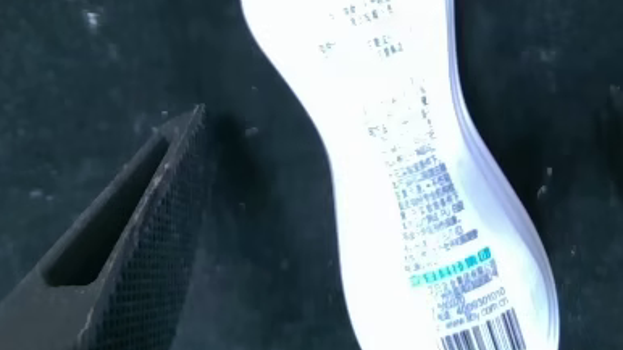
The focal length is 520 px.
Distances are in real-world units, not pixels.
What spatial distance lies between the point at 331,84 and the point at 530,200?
2.92 inches

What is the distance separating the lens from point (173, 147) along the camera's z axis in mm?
104

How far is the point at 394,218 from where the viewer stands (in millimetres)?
108

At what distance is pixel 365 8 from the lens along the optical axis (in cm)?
9.5

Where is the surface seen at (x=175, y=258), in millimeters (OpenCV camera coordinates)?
(-25, 15, 101)

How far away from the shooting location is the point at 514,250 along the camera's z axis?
0.11 m

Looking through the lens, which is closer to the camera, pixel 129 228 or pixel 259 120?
pixel 129 228

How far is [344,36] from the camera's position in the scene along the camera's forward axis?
0.320ft

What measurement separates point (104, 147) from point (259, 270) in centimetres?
5.1

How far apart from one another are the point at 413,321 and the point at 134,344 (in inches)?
2.29

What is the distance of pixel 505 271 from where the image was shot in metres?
0.11

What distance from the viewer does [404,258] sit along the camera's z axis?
0.363ft

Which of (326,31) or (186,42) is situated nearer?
(326,31)

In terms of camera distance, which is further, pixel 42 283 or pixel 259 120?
pixel 259 120

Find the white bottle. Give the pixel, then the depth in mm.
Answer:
(413, 152), 102 mm

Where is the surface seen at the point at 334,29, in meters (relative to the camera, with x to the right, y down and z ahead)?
(0.005, -0.028, 0.097)

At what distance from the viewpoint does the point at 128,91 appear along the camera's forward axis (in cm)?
13.2

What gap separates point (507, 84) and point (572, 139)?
0.03 m
